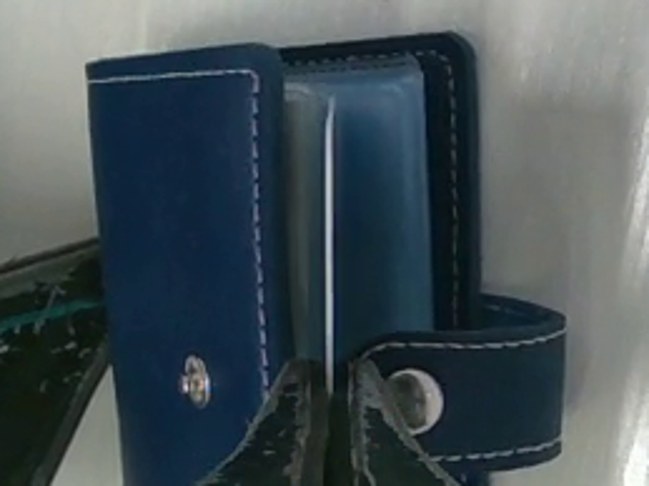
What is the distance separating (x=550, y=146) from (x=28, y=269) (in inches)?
4.03

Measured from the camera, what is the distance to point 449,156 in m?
0.171

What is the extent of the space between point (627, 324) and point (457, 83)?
4.6 cm

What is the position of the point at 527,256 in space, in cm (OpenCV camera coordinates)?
(3.2, 0.2, 17.2)

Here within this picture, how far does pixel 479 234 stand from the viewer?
175 mm

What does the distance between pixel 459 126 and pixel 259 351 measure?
1.91 inches

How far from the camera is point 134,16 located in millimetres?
222

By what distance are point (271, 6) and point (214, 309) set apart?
6.3 centimetres

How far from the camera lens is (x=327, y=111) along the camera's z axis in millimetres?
155

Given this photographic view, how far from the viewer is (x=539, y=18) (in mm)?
165

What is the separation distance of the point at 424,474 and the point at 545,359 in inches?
2.44

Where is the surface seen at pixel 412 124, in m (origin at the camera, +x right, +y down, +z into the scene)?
(0.013, -0.017, 0.158)

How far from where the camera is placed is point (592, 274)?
165mm

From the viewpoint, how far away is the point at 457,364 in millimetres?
154

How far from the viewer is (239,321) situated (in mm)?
161

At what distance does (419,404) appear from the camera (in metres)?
0.154

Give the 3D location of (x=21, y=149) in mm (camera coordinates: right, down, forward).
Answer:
(-70, -22, 251)
